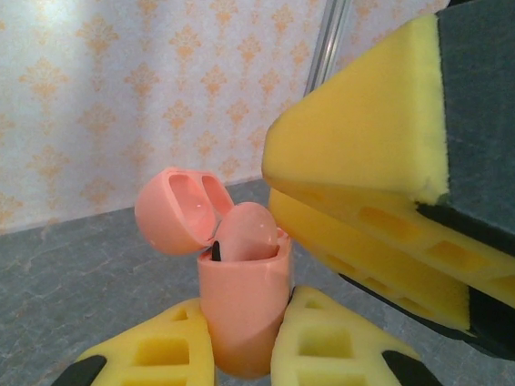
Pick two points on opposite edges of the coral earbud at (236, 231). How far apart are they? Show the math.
Actual span ~ 1.5 cm
Edges: (215, 233), (277, 229)
Span in pixels = sqrt((277 - 215)**2 + (233 - 229)**2) = 62 px
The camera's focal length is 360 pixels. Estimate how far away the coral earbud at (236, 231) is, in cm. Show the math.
Distance = focal length * actual span / span in pixels = 360 * 1.5 / 62 = 8.7 cm
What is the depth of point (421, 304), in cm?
9.6
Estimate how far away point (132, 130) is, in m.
0.597
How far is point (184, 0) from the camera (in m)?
0.558
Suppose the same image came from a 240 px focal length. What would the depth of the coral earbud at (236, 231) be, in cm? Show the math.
Distance = focal length * actual span / span in pixels = 240 * 1.5 / 62 = 5.8 cm
